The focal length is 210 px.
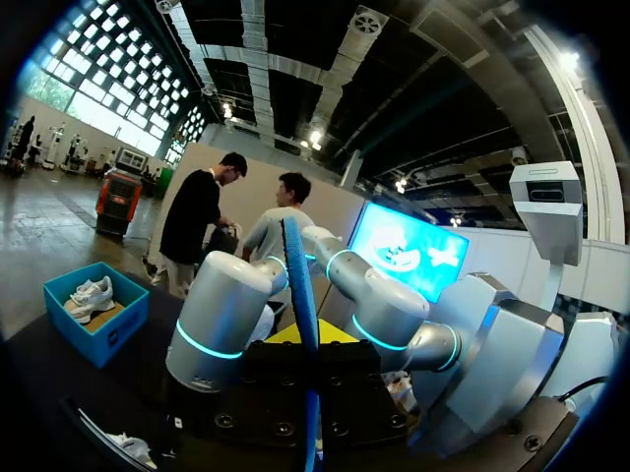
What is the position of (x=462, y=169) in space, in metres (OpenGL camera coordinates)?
(4.085, 1.960, -4.410)

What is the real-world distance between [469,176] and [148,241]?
26.194 ft

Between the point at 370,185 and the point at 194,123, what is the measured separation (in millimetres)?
7132

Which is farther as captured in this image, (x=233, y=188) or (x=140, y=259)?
(x=140, y=259)

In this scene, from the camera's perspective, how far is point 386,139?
5.03 m

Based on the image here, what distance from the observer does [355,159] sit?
6.14m

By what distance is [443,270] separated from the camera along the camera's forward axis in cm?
155.5

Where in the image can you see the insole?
(300,296)

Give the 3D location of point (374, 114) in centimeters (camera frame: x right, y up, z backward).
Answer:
(152.7, 316.4, -436.3)

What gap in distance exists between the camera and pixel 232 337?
221mm

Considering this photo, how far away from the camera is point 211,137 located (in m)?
6.79

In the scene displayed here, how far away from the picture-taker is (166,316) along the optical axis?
0.71m

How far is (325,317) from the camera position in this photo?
7.412 feet

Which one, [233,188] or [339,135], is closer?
[233,188]

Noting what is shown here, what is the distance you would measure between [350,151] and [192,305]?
706.5cm

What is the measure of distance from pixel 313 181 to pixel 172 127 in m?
6.41

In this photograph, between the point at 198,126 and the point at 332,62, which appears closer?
the point at 332,62

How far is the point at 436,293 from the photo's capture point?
5.146 feet
